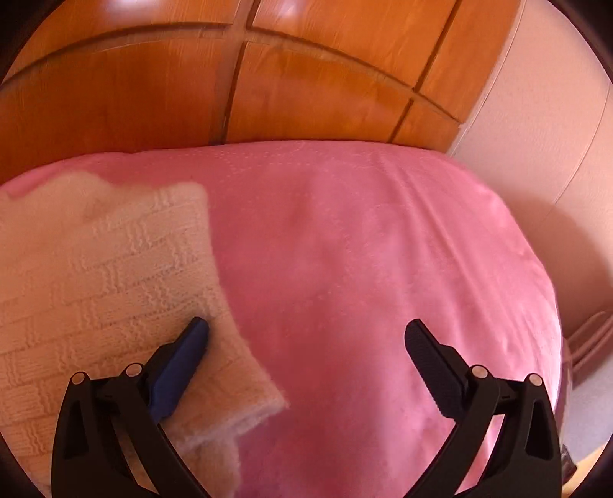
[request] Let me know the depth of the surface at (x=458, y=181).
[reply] 0.414m.
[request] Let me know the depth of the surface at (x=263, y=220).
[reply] 0.179m.
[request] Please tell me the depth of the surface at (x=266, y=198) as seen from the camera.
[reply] 0.197m.
